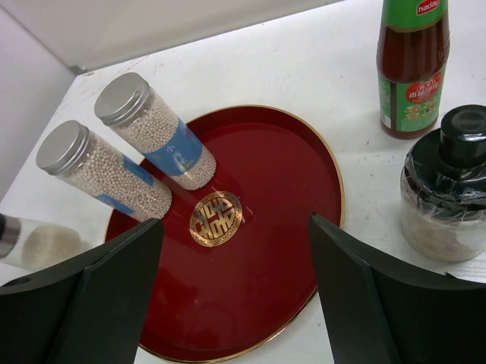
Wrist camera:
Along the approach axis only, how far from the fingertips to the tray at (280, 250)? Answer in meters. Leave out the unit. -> 0.062
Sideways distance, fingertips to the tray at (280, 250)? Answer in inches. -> right by 1.7
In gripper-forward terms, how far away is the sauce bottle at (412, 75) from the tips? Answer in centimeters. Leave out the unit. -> 13.3
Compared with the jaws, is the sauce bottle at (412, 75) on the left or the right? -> right
